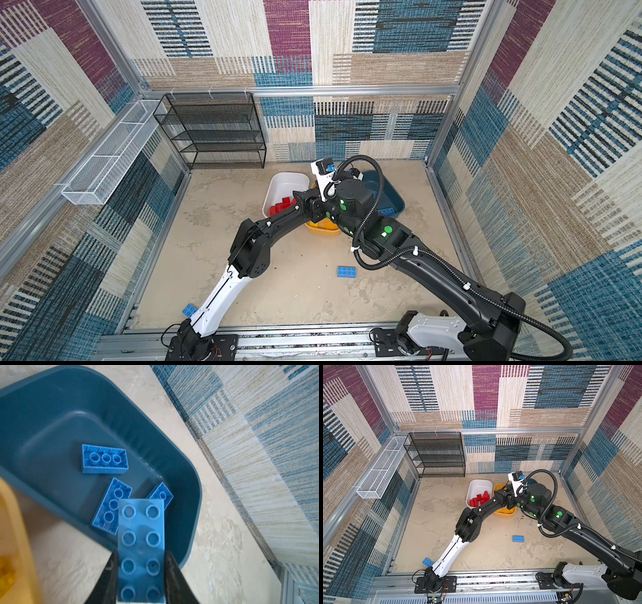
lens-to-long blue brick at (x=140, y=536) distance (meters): 0.089
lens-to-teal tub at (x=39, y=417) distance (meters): 0.140
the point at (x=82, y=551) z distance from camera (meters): 0.156
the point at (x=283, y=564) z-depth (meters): 0.469
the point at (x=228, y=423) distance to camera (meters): 0.381
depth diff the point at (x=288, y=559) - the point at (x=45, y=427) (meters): 0.299
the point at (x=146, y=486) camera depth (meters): 0.237
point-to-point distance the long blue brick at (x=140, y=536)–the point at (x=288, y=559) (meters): 0.553
